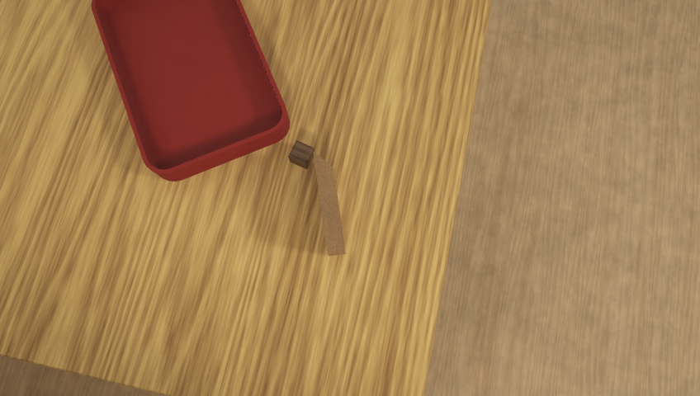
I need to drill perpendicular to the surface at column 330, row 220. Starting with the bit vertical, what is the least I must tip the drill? 74°
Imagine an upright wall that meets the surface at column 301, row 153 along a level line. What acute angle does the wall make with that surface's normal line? 0°
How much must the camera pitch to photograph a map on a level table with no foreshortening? 13°
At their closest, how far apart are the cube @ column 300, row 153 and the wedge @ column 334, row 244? 0.5 inches
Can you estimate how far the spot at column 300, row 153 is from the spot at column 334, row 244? 5.0 inches
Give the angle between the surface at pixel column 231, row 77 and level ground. 0°
